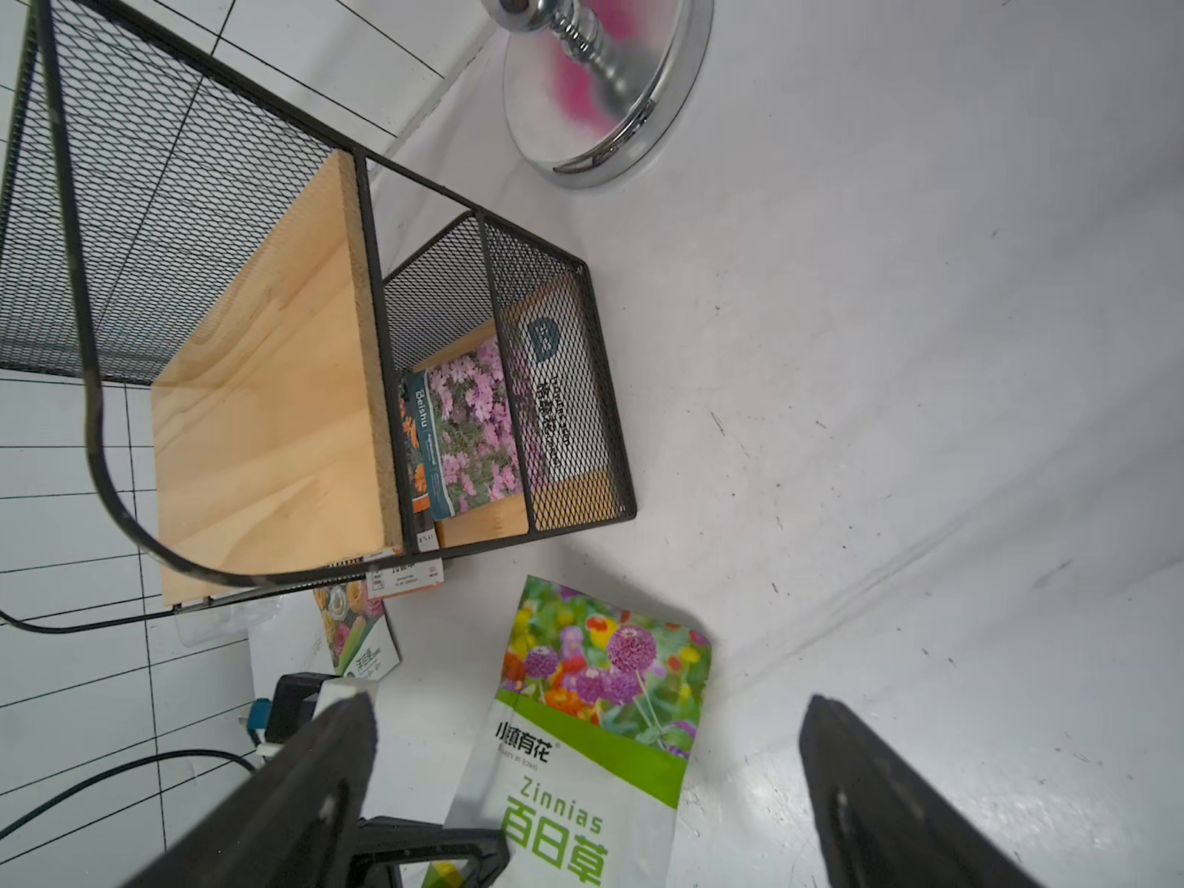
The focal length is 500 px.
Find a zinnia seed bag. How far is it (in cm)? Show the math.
Position in the image: (573, 775)
Opposite edges: (486, 720), (681, 785)
Span in pixels = sqrt((681 - 486)^2 + (785 - 720)^2) = 206 px
True span: about 10.7 cm
Depth = focal length * true span / span in pixels = 500 * 10.7 / 206 = 26.0 cm
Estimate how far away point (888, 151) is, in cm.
22.7
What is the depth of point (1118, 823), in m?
0.18
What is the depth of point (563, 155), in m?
0.31
